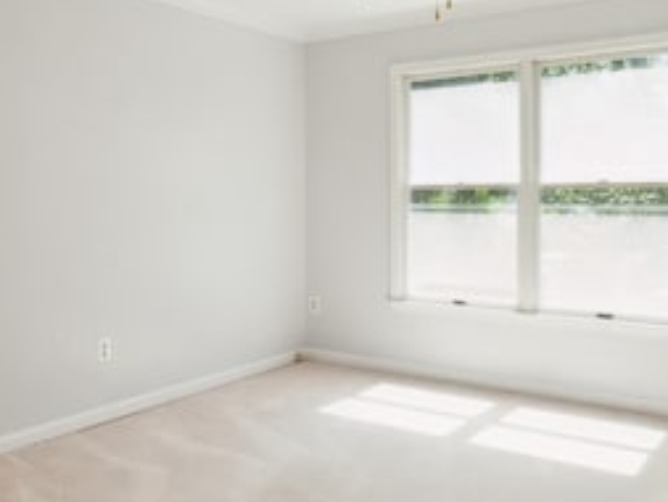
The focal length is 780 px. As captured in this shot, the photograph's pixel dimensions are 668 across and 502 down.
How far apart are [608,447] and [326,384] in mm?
1709

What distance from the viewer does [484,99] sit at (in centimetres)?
513

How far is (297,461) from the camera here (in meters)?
3.71

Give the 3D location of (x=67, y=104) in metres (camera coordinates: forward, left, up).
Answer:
(3.85, 1.39, 0.76)

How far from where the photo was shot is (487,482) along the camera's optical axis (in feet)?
11.7

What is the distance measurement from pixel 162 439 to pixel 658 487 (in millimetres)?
2230

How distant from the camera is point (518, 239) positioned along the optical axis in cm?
504

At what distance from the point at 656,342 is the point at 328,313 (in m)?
2.11

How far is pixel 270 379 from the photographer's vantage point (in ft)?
17.1

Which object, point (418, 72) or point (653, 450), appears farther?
point (418, 72)

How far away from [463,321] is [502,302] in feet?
0.90

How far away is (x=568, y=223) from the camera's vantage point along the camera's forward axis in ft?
16.1

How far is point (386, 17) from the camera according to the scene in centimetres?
522

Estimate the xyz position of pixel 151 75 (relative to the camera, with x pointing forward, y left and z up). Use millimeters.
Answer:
(4389, 1070, 1026)

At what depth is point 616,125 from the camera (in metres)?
4.74

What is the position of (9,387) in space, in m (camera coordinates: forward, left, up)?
(3.63, 1.57, -0.65)

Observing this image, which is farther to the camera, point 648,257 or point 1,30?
point 648,257

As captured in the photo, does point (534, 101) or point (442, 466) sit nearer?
point (442, 466)

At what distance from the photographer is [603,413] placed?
468 centimetres

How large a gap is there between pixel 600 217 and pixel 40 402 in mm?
3291

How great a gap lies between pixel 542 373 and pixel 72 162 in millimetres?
3036
